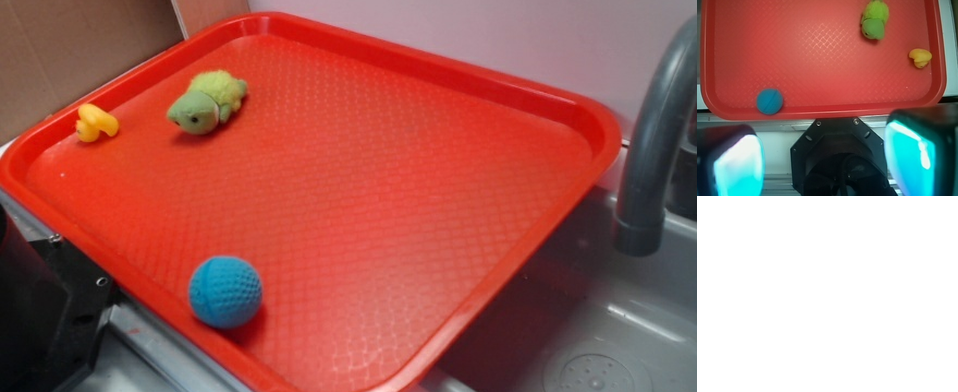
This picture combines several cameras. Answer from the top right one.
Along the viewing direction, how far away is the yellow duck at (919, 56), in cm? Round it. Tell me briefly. The camera is separated from the yellow duck at (919, 56) by 29 cm.
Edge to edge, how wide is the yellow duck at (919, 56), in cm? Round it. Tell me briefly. The true width of the yellow duck at (919, 56) is 3 cm.
